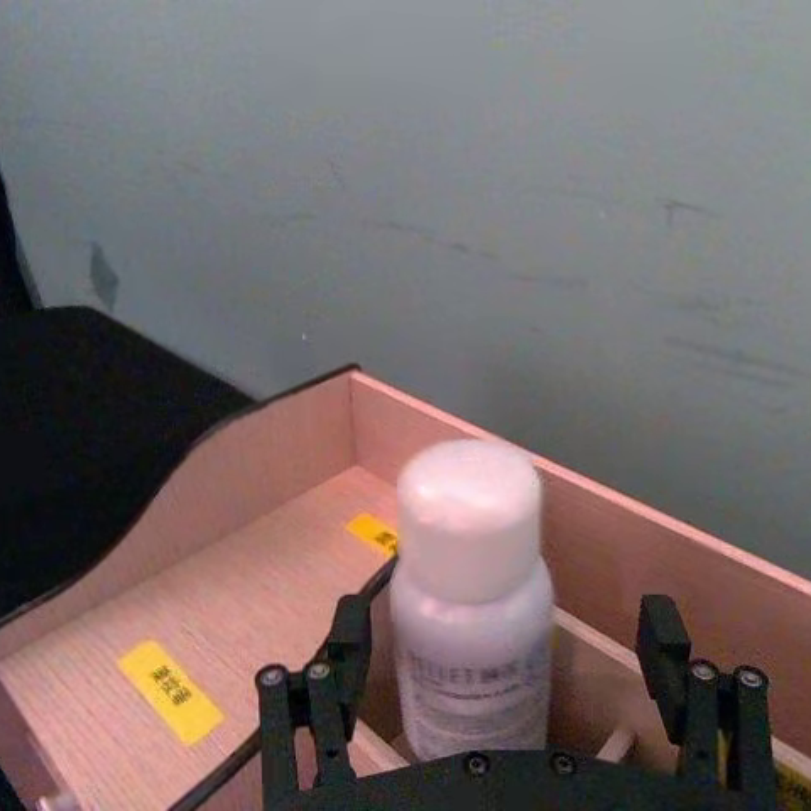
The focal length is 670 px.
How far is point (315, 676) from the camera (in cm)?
13.6
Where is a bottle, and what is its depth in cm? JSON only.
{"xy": [472, 590], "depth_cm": 15.9}
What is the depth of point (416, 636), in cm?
16.8
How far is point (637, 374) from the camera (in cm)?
32.9
